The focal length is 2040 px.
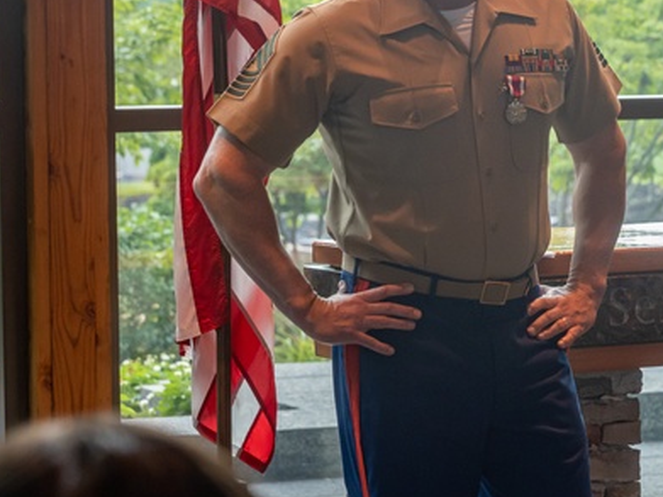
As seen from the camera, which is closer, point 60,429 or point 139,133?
point 60,429

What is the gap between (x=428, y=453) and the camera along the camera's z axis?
11.6 feet

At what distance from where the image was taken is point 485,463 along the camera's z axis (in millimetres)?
3595

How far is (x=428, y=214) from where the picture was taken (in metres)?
3.59

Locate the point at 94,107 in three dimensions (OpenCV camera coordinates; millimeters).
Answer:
(-607, -360, 5327)

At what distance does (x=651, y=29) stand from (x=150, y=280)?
1.70 meters

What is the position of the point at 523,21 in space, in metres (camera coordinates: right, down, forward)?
(0.35, -0.41, 3.69)

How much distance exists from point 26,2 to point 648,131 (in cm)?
189

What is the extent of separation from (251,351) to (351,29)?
1288 mm

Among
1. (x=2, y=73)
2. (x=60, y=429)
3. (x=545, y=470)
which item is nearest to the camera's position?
(x=60, y=429)

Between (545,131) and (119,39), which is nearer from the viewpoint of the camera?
(545,131)

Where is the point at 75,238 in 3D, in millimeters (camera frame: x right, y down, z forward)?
(-657, -25, 5329)

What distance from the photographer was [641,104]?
597cm

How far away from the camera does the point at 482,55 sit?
363 centimetres

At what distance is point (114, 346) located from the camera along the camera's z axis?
5399 mm

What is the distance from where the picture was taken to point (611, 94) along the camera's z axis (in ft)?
12.6

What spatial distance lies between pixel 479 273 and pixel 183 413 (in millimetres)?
2270

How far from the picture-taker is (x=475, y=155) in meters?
3.60

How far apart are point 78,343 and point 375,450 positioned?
1935mm

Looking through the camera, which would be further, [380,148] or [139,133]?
[139,133]

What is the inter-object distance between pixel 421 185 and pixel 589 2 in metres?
2.60

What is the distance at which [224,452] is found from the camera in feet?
14.9

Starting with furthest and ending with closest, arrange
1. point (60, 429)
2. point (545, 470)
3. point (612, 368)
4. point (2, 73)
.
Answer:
point (2, 73), point (612, 368), point (545, 470), point (60, 429)
